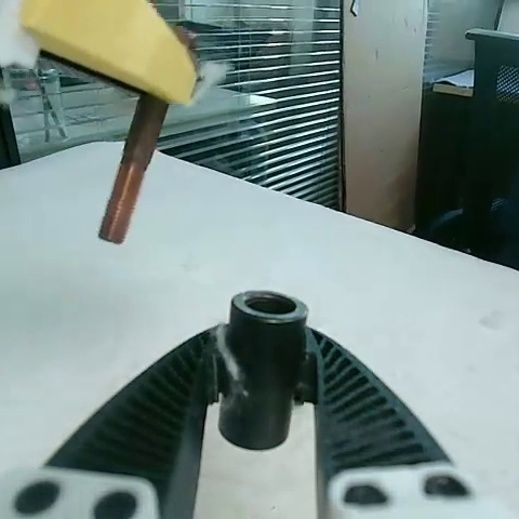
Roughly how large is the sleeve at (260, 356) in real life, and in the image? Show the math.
Actual span ≈ 4.2 cm
Opposite edges: (258, 449), (263, 291)
Span in the image = sqrt((263 - 258)^2 + (449 - 291)^2) = 158 px
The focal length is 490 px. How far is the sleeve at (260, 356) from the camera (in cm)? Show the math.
Depth = focal length * actual span / span in the image = 490 * 4.2 / 158 = 13.0 cm
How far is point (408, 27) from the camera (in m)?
1.37
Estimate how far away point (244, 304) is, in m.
0.13
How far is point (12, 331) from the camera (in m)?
0.35
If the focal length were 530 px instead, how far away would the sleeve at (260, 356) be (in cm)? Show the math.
Depth = focal length * actual span / span in the image = 530 * 4.2 / 158 = 14.1 cm
